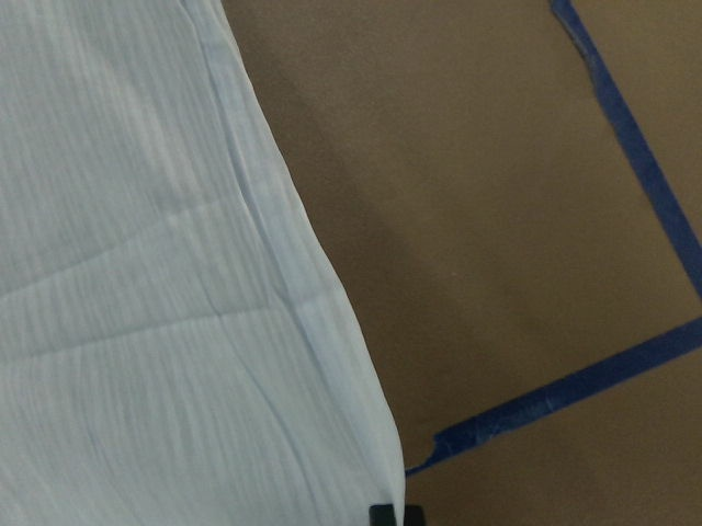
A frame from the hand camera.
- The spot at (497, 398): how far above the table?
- 0 mm
